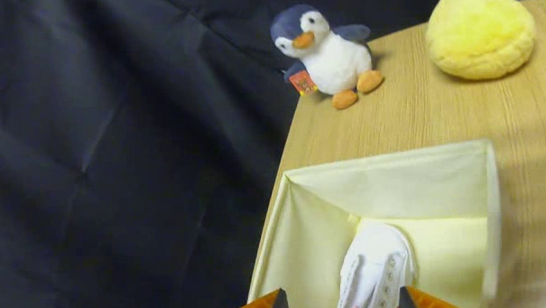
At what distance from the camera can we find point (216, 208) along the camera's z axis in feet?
2.834

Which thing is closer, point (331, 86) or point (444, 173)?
point (444, 173)

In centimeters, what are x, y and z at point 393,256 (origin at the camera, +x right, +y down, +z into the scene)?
(12.6, 12.6, 27.9)

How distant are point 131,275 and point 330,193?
65.6cm

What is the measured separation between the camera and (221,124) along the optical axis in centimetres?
94.0

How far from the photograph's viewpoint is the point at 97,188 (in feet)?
2.201

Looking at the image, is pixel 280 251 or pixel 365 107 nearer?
pixel 280 251

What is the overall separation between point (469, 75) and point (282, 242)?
0.344 meters

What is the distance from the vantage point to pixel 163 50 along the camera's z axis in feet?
2.672

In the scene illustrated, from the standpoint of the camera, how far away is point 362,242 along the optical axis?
0.315 m

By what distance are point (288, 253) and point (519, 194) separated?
10.35 inches

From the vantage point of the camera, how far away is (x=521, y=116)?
0.275 m

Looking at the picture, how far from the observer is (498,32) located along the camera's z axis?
255 millimetres

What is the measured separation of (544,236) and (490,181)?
0.174 meters

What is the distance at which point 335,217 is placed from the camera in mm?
326

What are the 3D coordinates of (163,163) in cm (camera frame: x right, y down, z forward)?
(-31.0, 2.7, 79.7)

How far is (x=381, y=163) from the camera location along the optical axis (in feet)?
0.701

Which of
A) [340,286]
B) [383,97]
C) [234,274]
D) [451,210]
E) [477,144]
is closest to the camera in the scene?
[477,144]

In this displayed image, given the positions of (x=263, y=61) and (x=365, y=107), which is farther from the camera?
(x=263, y=61)

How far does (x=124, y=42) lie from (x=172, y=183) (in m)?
0.511

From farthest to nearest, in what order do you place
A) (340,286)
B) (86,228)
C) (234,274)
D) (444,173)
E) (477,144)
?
1. (234,274)
2. (86,228)
3. (340,286)
4. (444,173)
5. (477,144)

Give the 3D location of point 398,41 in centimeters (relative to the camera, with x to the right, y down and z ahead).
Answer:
(24.1, -27.1, 52.6)

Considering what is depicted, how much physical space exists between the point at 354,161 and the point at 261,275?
0.139 meters
